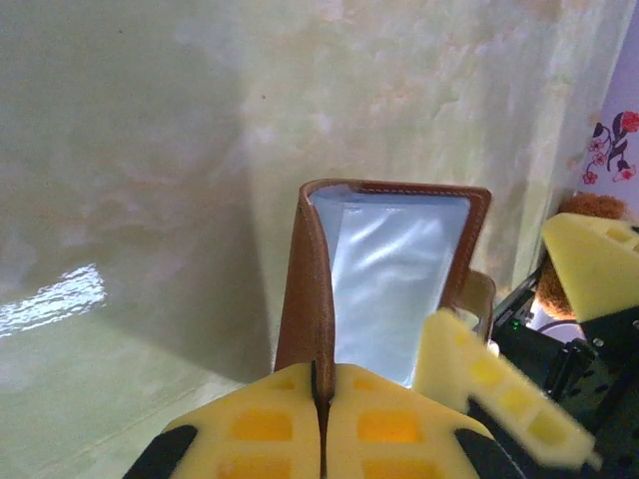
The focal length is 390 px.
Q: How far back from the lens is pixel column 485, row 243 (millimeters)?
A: Pixel column 485, row 243 lies at roughly 336 millimeters from the camera.
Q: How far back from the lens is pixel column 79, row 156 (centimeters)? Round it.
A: From the lens, pixel column 79, row 156 is about 10 centimeters away.
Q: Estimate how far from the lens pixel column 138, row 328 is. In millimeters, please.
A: Seen from the camera, pixel column 138, row 328 lies at a depth of 122 millimeters.
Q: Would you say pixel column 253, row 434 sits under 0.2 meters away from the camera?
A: Yes
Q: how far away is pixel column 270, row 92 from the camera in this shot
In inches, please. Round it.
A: Relative to the camera, pixel column 270, row 92 sits at a depth of 5 inches.
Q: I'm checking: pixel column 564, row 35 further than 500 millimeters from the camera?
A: No
